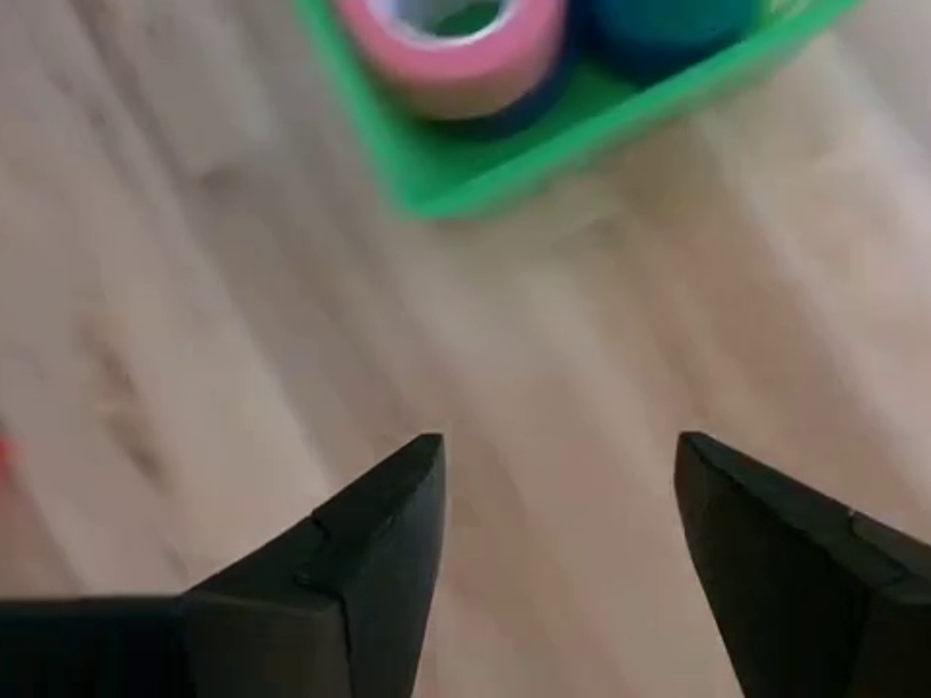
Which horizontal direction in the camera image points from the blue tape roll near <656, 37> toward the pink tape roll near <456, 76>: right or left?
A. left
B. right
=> A
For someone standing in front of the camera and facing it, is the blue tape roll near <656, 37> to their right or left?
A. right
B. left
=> B
